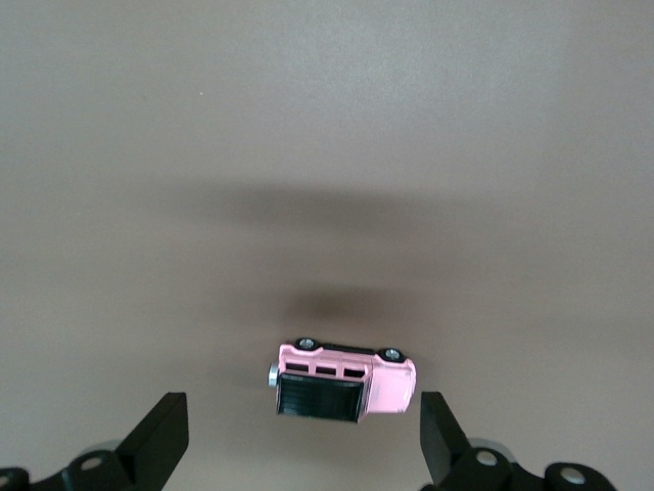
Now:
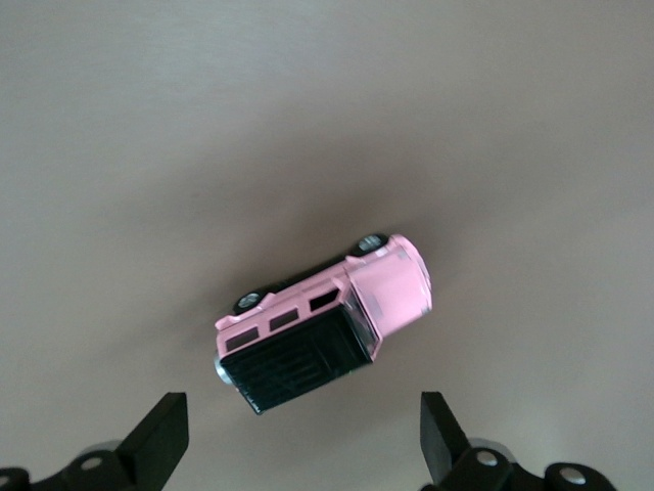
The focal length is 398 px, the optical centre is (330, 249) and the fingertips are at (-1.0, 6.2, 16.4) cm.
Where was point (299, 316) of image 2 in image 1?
[335, 374]
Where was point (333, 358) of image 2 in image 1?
[340, 408]
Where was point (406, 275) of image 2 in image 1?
[402, 387]
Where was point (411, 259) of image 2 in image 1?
[410, 378]
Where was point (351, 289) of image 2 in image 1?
[370, 376]
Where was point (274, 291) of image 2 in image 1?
[324, 347]
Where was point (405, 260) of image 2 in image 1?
[407, 377]
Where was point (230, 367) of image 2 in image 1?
[282, 379]
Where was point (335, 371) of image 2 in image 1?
[336, 415]
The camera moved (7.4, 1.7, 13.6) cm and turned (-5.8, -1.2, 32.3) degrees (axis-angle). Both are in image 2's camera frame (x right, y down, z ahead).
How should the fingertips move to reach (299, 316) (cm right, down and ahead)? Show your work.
Match in image 1: (335, 374)
Lens distortion: small
Corrected for the turn = (335, 374) rotated by (5.8, 1.2, -32.3) degrees = (396, 310)
Parallax in x = 396 - 299 = 97 px
Pixels from centre = 396 - 330 = 66 px
Depth = (focal length * move right - pixels from centre * move ahead) / parallax = (398 * 7.4 - 66 * 13.6) / 97 = (2945.2 - 897.6) / 97 = 2047.6 / 97 = 21.1 cm
Right of the camera = (x - centre x) * depth / focal length = (299 - 330) * 21.1 / 398 = -1.6 cm
Down from the camera = (y - centre y) * depth / focal length = (316 - 249) * 21.1 / 398 = 3.6 cm
From the fingertips = (right, down, depth) - fingertips = (-1.6, 3.6, 21.1) - (-1.0, 6.2, 16.4) = (-0.6, -2.6, 4.7) cm
Would closing now pinch that exact spot? no
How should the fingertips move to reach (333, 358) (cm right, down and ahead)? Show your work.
Match in image 1: (340, 408)
Lens distortion: small
Corrected for the turn = (340, 408) rotated by (5.8, 1.2, -32.3) degrees = (418, 334)
Parallax in x = 418 - 333 = 85 px
Pixels from centre = 418 - 330 = 88 px
Depth = (focal length * move right - pixels from centre * move ahead) / parallax = (398 * 7.4 - 88 * 13.6) / 85 = (2945.2 - 1196.8) / 85 = 1748.4 / 85 = 20.6 cm
Right of the camera = (x - centre x) * depth / focal length = (333 - 330) * 20.6 / 398 = 0.2 cm
Down from the camera = (y - centre y) * depth / focal length = (358 - 249) * 20.6 / 398 = 5.6 cm
From the fingertips = (right, down, depth) - fingertips = (0.2, 5.6, 20.6) - (-1.0, 6.2, 16.4) = (1.2, -0.6, 4.2) cm
Would closing now pinch that exact spot? no
